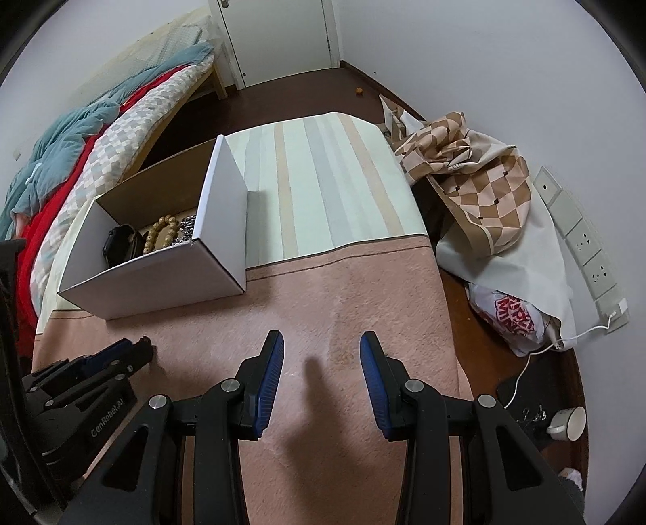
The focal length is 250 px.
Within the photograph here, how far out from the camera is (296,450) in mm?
125

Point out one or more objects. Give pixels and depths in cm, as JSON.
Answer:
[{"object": "pink cloth", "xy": [363, 291], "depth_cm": 17.1}]

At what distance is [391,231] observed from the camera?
0.191m

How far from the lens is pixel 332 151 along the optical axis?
0.245 m

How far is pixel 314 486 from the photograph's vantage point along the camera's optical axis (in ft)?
0.366

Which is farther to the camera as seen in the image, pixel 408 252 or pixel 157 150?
pixel 157 150

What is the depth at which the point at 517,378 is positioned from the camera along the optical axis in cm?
44.3

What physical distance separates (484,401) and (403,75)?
1.383 m

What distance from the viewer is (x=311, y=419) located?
13.4 centimetres

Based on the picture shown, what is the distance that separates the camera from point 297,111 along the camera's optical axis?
4.033 feet

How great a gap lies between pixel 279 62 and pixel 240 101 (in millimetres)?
563

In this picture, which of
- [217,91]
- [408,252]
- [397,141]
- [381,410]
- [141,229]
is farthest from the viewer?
[217,91]

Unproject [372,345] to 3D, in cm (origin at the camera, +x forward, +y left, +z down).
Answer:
(10.5, -2.3, 3.1)

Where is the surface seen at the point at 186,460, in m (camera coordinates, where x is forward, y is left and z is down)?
(0.122, 0.098, 0.135)

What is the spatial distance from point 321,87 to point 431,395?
1.905m

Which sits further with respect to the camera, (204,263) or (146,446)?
(204,263)

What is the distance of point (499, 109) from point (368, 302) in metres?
0.769

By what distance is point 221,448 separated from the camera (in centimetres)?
5.0
